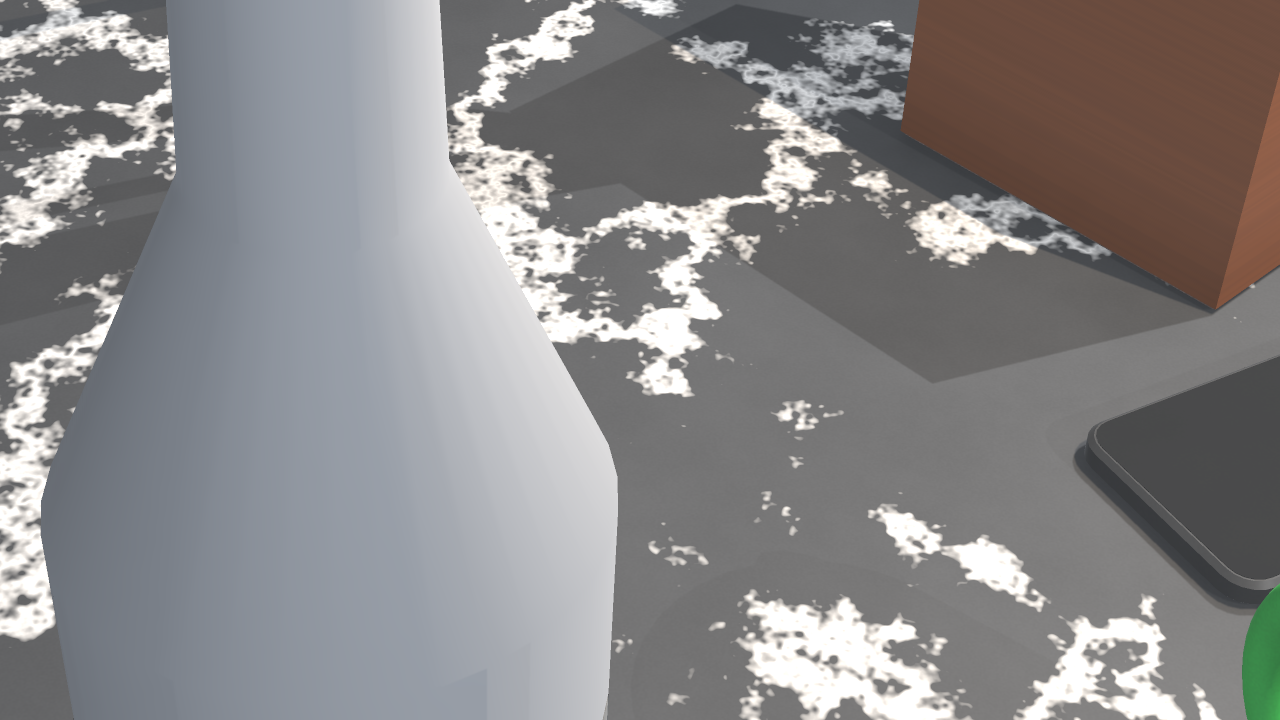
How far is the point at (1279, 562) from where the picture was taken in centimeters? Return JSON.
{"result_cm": 54.4}
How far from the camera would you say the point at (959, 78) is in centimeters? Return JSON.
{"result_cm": 66.8}
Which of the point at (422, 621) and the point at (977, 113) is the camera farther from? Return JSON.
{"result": "point at (977, 113)"}
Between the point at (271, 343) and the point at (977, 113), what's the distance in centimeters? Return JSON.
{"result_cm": 44.9}
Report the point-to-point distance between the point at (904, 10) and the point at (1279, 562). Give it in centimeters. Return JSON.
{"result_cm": 28.2}
